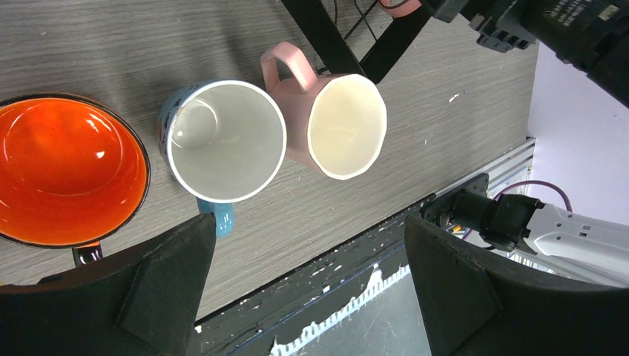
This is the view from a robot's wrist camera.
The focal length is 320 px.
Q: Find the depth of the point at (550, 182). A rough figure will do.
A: Its depth is about 0.74 m.
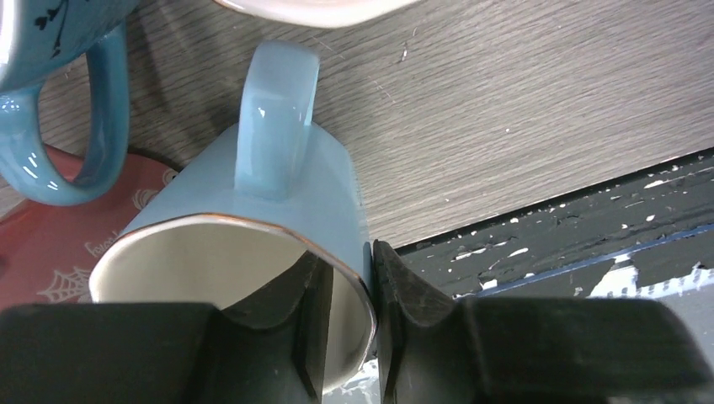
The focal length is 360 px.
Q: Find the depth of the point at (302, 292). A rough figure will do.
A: Its depth is about 0.09 m.
